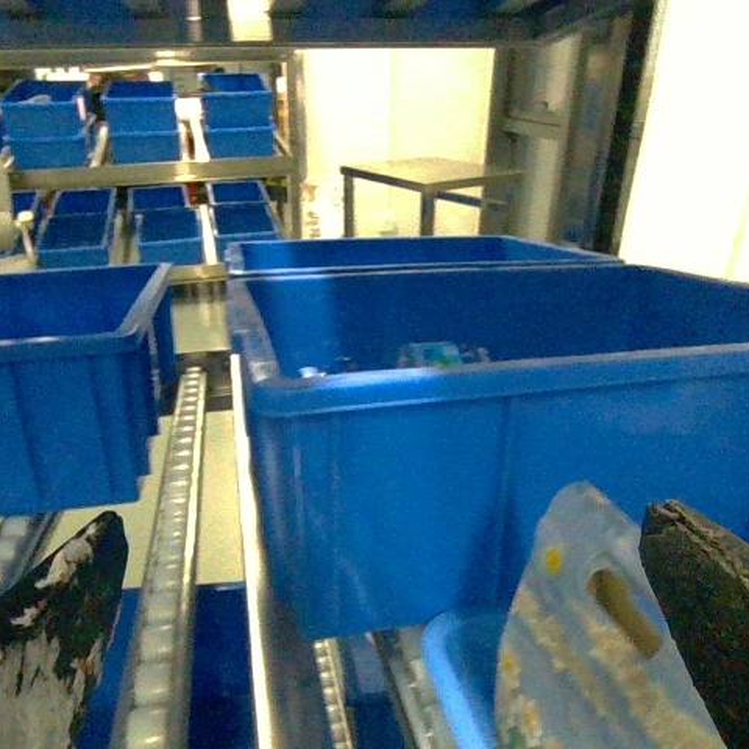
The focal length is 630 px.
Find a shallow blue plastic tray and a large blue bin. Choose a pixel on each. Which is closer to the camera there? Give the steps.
Shallow blue plastic tray: at (312, 256), depth ≈ 93.5 cm
Large blue bin: at (645, 383), depth ≈ 36.1 cm
Depths: 36.1 < 93.5
Closer to the camera: large blue bin
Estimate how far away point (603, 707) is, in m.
0.231
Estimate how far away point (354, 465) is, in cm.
34.0
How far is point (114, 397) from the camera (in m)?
0.565
